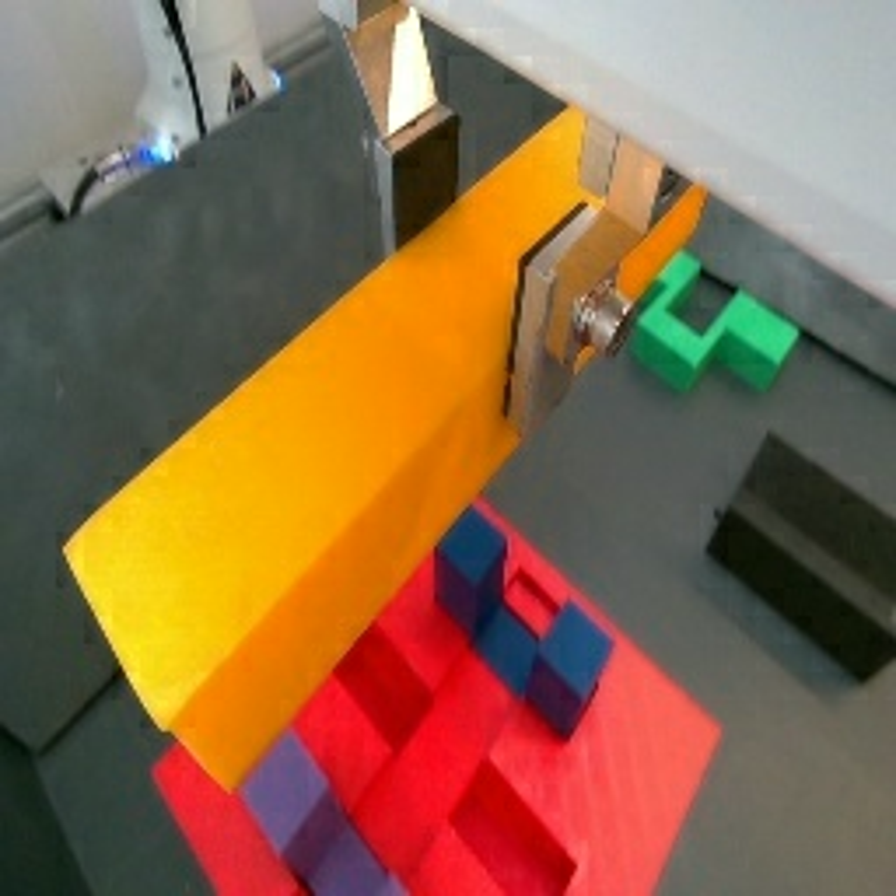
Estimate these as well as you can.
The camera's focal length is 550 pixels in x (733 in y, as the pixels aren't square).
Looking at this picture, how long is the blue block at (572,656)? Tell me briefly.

Looks like 5.5 centimetres.

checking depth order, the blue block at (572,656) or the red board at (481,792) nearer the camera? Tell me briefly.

That would be the blue block.

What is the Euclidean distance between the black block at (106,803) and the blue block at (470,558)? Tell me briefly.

approx 26.7 centimetres

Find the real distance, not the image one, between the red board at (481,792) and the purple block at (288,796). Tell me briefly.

About 13.4 centimetres apart.

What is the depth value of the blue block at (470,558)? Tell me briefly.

The depth is 30.5 centimetres.

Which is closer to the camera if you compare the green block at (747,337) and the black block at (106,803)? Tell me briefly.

the black block

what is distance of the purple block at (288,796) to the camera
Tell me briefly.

24.9 centimetres or so.

